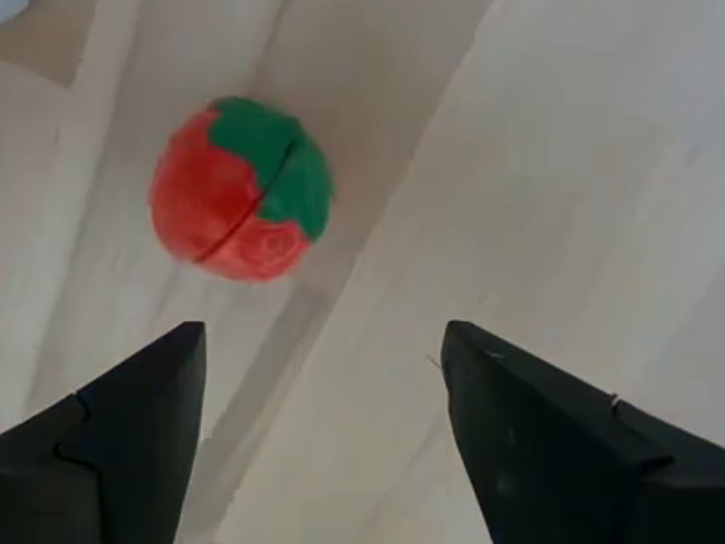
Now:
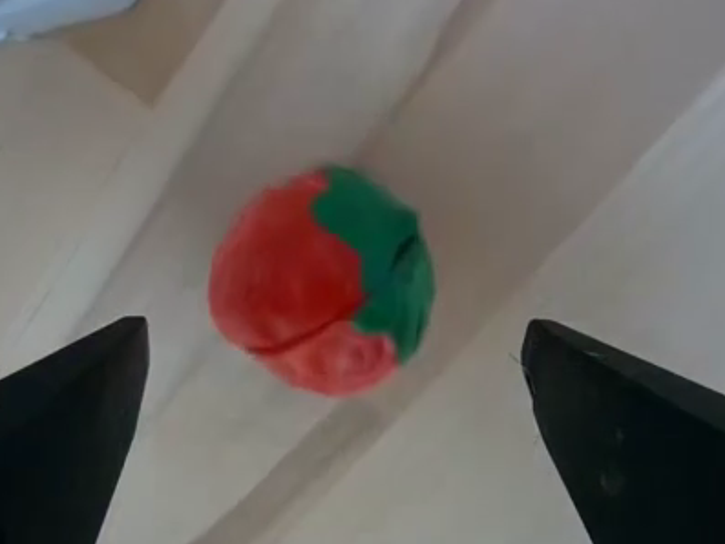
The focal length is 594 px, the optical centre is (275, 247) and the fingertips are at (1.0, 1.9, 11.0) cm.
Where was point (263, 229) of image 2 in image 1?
[177, 162]
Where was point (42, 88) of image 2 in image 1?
out of view
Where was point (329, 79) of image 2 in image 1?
[209, 27]
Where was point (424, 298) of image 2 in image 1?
[320, 182]
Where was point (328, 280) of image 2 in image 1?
[233, 188]
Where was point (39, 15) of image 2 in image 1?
out of view
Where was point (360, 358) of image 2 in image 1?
[277, 242]
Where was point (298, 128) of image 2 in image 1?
[195, 74]
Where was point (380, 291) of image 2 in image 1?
[275, 185]
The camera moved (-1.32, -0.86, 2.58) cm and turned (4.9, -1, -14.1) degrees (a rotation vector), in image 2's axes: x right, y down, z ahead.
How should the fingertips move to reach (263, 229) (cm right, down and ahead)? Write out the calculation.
Match in image 1: (177, 162)
Lens distortion: small
Corrected for the turn = (177, 162) rotated by (-4.9, 1, 14.1) degrees = (206, 193)
Shift in x = 206 - 263 = -57 px
Pixels from centre = 206 - 275 = -69 px
Depth = (focal length × move right - pixels from centre × move ahead) / shift = (594 × (-1.32) - (-69) × 2.58) / (-57) = (-784.08 - (-178.02)) / (-57) = -606.06 / (-57) = 10.6 cm
Right of the camera = (x - centre x) × depth / focal length = (263 - 275) × 10.6 / 594 = -0.2 cm
Down from the camera = (y - centre y) × depth / focal length = (229 - 247) × 10.6 / 594 = -0.3 cm
Offset = (right, down, depth) - fingertips = (-0.2, -0.3, 10.6) - (1.0, 1.9, 11.0) = (-1.2, -2.2, -0.4) cm
Would closing now pinch that exact spot? no
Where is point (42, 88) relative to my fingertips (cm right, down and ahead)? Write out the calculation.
Match in image 1: out of view, so can't triangulate
Depth ≈ 13.4 cm
Right of the camera = (x - centre x) × depth / focal length = (42 - 275) × 13.4 / 594 = -5.3 cm
Down from the camera = (y - centre y) × depth / focal length = (88 - 247) × 13.4 / 594 = -3.6 cm
Offset = (right, down, depth) - fingertips = (-5.3, -3.6, 13.4) - (1.0, 1.9, 11.0) = (-6.3, -5.5, 2.4) cm
Would closing now pinch that exact spot? no
